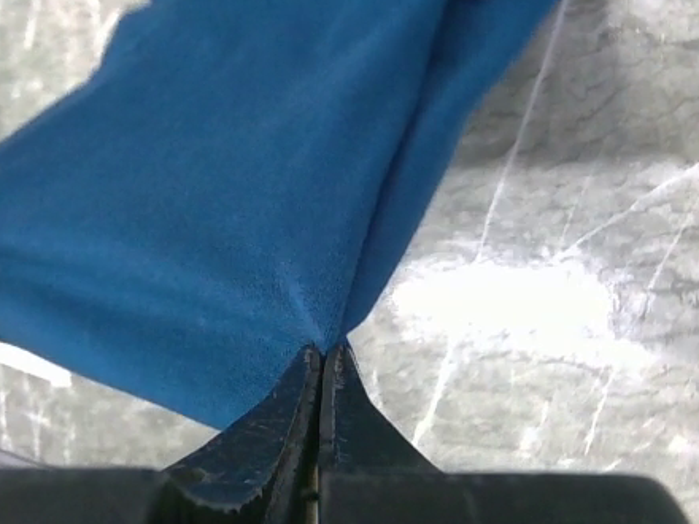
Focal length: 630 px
[INFO] farther one between the point at (687, 296) and the point at (490, 343): The point at (490, 343)
[INFO] depth at the point at (142, 421): 48 centimetres
[INFO] depth order the point at (366, 445) vs the point at (474, 400) - farther: The point at (474, 400)
[INFO] the point at (599, 318) depth from viewpoint: 27 centimetres
[INFO] camera depth of the point at (644, 46): 24 centimetres
